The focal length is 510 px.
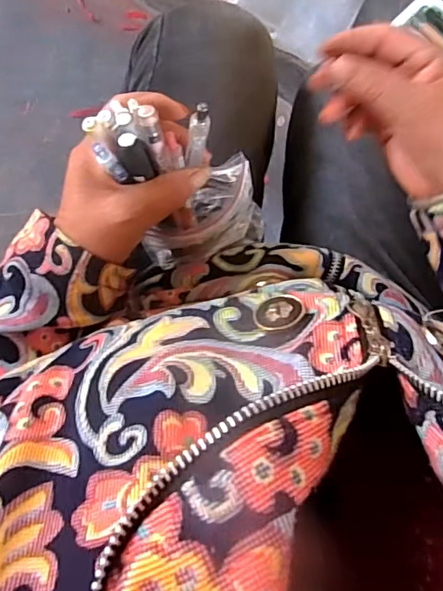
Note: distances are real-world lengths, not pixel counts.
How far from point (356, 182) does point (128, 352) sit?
0.885 feet

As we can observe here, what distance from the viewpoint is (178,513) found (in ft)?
0.482

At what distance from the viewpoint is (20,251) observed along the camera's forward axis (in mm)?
314

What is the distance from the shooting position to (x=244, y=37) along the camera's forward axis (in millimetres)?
387

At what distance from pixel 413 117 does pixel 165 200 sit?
151 millimetres

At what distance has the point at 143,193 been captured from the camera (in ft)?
0.967

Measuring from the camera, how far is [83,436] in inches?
8.36

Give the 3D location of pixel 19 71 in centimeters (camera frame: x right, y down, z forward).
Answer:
(-34.4, -38.5, 82.4)

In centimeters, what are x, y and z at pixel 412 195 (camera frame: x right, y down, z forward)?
(12.5, -6.8, 33.1)

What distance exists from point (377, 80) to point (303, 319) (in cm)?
15.4

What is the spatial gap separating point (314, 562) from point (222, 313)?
0.108 meters

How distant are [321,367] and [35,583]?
0.402 feet

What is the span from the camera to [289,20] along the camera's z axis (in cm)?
62.8

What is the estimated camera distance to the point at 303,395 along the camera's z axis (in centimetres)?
16.2

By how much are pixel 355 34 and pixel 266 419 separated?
0.817ft

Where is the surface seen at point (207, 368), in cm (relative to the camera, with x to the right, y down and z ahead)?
(-0.6, 2.9, 23.3)

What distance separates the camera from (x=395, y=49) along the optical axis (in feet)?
0.962

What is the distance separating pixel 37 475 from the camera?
0.206 meters
